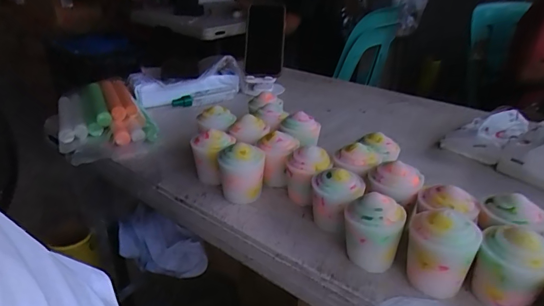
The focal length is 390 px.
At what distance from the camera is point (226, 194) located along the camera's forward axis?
482 mm

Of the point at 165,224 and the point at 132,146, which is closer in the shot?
the point at 132,146

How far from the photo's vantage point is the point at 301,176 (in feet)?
1.492

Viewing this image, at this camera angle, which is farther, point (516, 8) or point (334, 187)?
point (516, 8)

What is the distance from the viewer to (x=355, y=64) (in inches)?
65.12

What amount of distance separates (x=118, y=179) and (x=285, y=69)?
0.581m

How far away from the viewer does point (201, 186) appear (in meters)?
0.527

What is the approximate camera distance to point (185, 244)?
34.04 inches

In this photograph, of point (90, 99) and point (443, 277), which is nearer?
point (443, 277)

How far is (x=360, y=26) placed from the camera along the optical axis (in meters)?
1.443

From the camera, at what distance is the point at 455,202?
0.375 metres

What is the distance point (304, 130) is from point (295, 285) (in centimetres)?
21.6

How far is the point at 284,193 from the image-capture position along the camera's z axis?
50.5 cm

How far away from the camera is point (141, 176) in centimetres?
55.4

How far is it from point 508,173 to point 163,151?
1.705 ft

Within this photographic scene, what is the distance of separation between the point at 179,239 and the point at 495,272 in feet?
2.229

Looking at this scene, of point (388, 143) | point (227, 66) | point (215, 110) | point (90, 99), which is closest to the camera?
point (388, 143)

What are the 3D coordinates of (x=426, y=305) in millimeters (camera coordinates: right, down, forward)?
(137, 136, 345)

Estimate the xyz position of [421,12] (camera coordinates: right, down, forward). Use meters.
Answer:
(0.806, -0.759, 2.095)

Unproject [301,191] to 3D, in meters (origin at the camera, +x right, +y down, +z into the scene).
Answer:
(0.035, 0.046, 0.462)

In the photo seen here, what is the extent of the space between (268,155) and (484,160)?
1.118 ft

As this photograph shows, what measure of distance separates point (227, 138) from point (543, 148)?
1.369ft

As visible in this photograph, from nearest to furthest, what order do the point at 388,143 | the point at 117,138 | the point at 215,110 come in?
the point at 388,143
the point at 215,110
the point at 117,138
